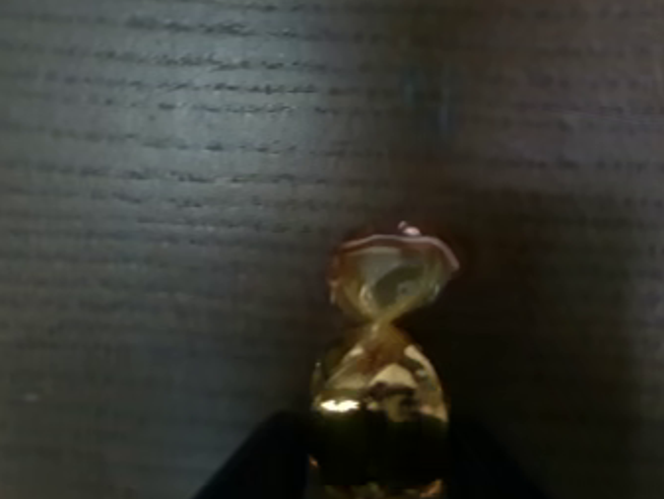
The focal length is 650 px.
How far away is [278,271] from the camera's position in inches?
4.01

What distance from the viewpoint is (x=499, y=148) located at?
0.307 feet

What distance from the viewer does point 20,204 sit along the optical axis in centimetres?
10.5

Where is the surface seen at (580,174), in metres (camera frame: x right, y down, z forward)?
(0.037, -0.011, 0.093)

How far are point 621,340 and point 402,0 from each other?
0.061m

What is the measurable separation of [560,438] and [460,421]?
21 millimetres

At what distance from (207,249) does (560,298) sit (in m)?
0.055

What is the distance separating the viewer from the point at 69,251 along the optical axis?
0.346 ft

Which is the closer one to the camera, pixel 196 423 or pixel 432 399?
pixel 432 399

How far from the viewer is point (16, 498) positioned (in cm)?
11.5

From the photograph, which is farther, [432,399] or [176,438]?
[176,438]

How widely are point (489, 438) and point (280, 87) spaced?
5.8 centimetres

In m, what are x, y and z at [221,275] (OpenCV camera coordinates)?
(-0.017, 0.004, 0.103)

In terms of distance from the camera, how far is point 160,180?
0.333 ft

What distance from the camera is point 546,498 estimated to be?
6.9 cm

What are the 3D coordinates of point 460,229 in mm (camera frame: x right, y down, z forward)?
(20, -3, 97)

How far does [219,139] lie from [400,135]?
0.090ft

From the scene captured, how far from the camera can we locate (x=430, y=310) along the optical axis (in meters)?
0.100

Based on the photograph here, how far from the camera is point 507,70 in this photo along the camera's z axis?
9.1 centimetres

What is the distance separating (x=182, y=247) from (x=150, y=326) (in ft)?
0.046
